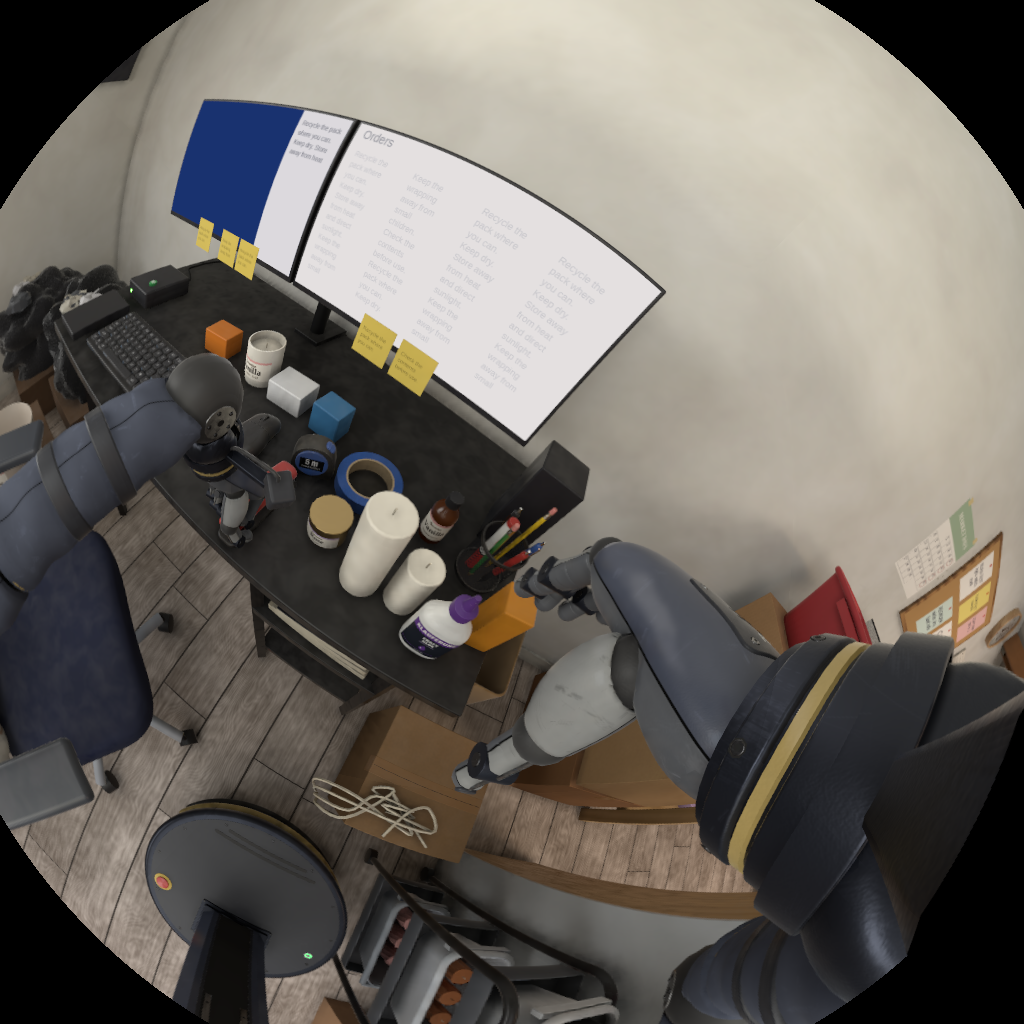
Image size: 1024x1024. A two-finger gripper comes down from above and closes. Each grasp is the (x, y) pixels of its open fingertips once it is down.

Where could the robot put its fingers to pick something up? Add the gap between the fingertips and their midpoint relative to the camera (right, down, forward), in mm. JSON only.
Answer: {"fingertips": [[447, 588], [483, 627]], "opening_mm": 58, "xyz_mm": [-50, 104, 373]}

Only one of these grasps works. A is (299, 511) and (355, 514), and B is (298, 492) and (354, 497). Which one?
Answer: A

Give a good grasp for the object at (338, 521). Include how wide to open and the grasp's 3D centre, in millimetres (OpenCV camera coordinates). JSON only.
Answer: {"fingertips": [[298, 528], [357, 529]], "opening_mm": 89, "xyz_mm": [-259, 24, 461]}

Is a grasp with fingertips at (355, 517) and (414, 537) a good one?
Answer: Yes

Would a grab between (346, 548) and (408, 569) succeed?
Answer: No

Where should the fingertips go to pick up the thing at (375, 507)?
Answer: [[354, 509], [416, 545]]

